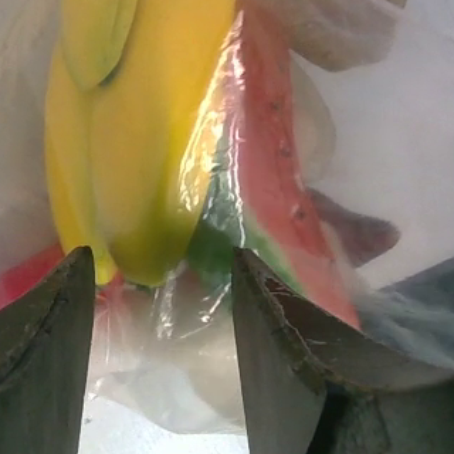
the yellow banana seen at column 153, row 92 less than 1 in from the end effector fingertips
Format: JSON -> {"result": false}
